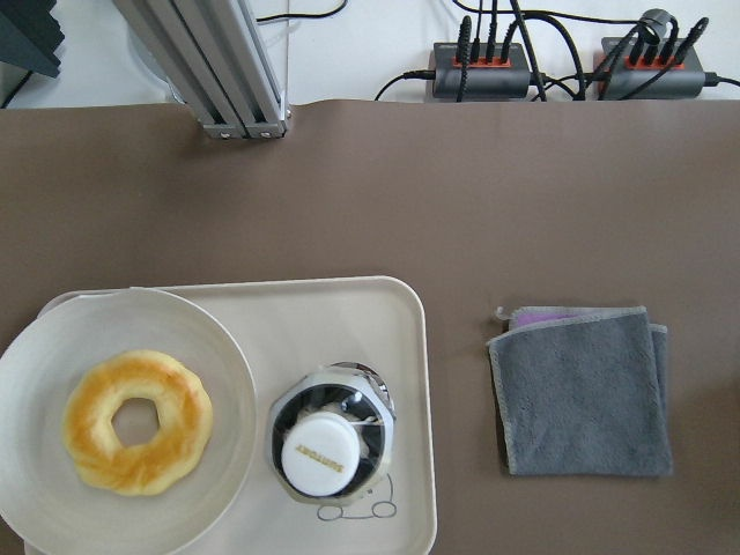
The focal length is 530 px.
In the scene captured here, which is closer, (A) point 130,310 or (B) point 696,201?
(A) point 130,310

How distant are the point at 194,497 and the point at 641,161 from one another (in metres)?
0.482

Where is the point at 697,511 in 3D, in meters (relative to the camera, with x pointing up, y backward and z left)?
(-0.204, -0.460, -0.282)

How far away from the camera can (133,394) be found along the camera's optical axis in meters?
0.420

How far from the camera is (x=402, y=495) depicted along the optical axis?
440mm

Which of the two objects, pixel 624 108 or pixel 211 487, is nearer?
pixel 211 487

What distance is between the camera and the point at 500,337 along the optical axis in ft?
1.499

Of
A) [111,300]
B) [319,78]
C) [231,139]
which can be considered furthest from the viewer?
[319,78]

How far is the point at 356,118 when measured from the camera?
0.467m

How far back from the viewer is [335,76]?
0.579 meters

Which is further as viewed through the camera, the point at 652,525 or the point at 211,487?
the point at 652,525

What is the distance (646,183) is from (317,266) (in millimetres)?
307

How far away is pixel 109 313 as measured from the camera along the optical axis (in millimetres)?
426

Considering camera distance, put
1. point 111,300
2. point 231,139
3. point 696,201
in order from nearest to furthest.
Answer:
point 111,300
point 231,139
point 696,201

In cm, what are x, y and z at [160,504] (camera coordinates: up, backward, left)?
(-18.3, -42.6, 16.8)

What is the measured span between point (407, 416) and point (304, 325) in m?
0.114

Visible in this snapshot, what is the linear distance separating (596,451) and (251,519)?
0.292 m

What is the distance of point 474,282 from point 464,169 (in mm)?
101

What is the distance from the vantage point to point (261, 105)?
0.413 m

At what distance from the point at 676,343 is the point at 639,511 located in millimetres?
148

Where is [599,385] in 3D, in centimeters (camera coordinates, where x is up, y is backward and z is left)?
(-9.4, -45.7, -19.5)

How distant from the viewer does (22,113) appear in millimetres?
440

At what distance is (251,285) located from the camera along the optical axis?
1.455ft
